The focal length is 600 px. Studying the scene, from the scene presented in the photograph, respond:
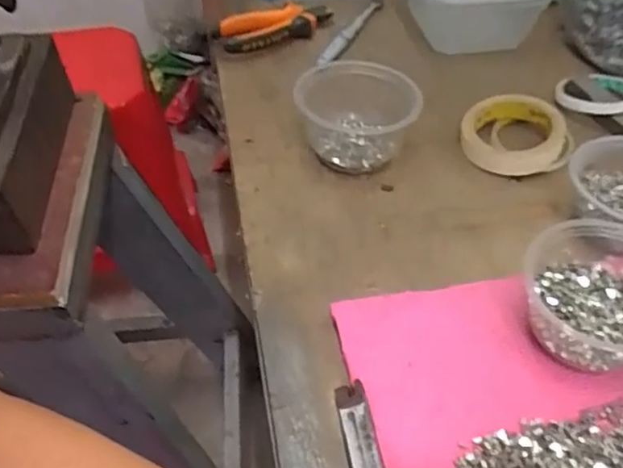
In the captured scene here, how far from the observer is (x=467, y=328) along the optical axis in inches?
17.35

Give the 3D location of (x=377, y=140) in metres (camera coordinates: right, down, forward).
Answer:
(0.065, -0.089, 0.587)

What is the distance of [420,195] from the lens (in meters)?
0.562

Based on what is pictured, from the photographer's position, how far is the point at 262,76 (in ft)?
2.243

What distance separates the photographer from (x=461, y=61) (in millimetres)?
708

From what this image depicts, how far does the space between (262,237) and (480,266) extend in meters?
0.186

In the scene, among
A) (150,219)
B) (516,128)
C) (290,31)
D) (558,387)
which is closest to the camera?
(558,387)

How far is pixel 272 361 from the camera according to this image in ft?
1.441

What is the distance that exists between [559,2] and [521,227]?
1.053 feet

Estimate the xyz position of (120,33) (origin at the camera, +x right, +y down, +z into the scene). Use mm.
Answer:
(-353, -371, 1205)

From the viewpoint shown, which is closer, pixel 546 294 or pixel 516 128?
pixel 546 294

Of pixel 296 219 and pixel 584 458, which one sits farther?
pixel 296 219

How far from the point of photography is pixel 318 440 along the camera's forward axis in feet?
1.297

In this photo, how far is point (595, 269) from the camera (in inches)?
17.33

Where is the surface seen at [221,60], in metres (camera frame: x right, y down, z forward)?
(-0.098, -0.191, 0.700)

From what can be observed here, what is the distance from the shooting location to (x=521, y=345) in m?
0.427

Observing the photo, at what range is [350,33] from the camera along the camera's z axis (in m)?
0.742

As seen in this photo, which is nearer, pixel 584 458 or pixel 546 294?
pixel 584 458

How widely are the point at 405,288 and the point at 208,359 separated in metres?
0.820

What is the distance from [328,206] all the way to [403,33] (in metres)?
0.307

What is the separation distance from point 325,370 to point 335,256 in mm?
112

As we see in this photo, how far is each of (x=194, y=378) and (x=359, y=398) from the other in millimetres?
876

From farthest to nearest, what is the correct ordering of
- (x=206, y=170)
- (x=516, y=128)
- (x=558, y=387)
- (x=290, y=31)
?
(x=206, y=170)
(x=290, y=31)
(x=516, y=128)
(x=558, y=387)
